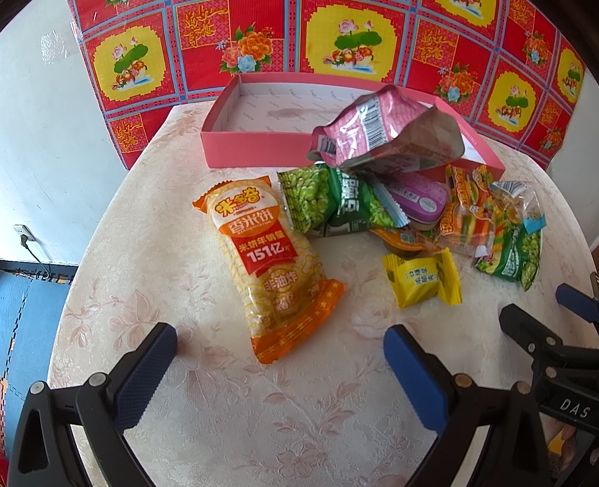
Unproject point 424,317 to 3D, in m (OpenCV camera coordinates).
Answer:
(0.070, 0.040, 0.122)

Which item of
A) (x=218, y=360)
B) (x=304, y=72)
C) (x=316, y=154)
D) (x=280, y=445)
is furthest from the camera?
(x=304, y=72)

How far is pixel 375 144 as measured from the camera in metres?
0.10

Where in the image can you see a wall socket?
[24,232]

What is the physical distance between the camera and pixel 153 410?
81 millimetres

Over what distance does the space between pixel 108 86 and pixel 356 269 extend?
0.40 meters

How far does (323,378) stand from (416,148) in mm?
110

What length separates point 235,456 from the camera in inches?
2.92

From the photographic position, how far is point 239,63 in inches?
9.87

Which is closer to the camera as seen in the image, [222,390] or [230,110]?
[222,390]

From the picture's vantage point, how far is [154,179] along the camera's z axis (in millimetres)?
173

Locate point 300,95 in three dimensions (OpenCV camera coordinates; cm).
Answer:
(0.5, -19.3, 28.5)

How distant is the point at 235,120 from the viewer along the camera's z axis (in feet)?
0.77

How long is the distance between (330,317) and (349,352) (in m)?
0.02

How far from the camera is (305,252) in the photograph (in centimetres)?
12.0

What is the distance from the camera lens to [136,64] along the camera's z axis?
217 mm

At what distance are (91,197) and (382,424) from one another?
0.60 metres

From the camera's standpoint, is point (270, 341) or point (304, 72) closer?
point (270, 341)
